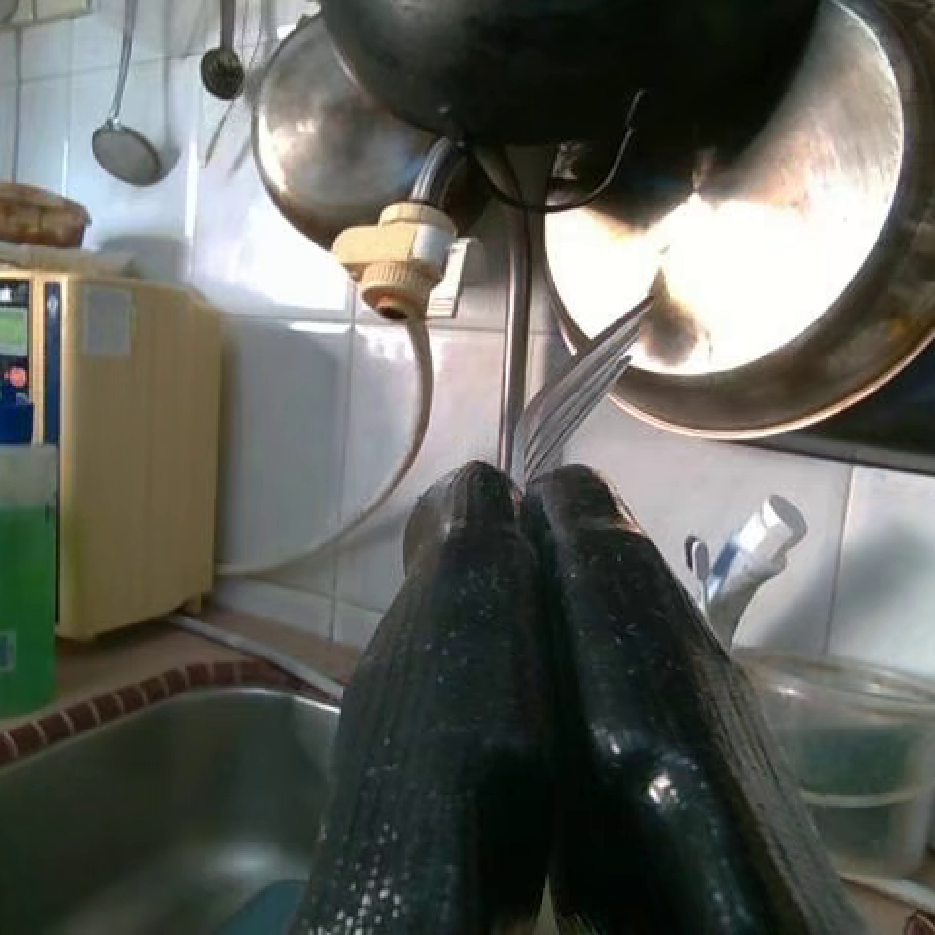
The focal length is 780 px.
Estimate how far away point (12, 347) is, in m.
0.578
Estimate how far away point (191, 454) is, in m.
0.666
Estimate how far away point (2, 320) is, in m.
0.581
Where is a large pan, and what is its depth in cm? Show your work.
Position in the image: (805, 258)
Edges: (745, 144), (911, 358)
Span in the image = √((911 - 745)² + (358 - 144)²) = 271 px
Actual span ≈ 14.3 cm
Depth = focal length · actual span / span in the image = 780 · 14.3 / 271 = 41.2 cm
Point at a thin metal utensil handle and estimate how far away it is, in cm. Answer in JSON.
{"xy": [129, 34], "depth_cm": 74.6}
